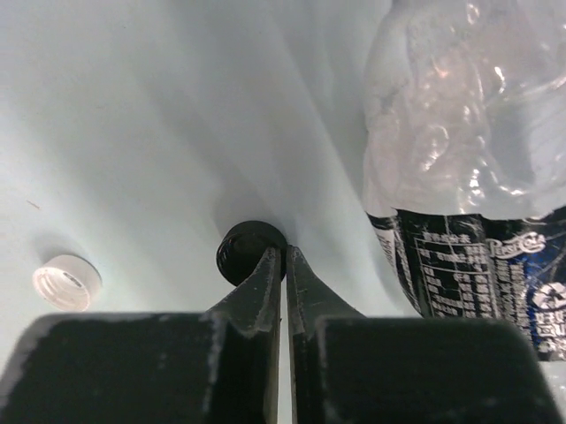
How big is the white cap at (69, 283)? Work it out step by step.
Actual size ≈ 2.9 cm
Edges: (45, 265), (92, 300)
Size in the image = √((92 - 45)² + (300 - 265)²) = 59 px
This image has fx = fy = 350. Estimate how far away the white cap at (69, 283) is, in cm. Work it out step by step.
Distance = focal length × actual size / size in the image = 350 × 2.9 / 59 = 17.2 cm
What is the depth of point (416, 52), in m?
0.076
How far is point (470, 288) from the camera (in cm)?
8.3
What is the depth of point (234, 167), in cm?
14.1
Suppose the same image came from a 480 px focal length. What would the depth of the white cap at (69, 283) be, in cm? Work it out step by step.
Distance = focal length × actual size / size in the image = 480 × 2.9 / 59 = 23.6 cm
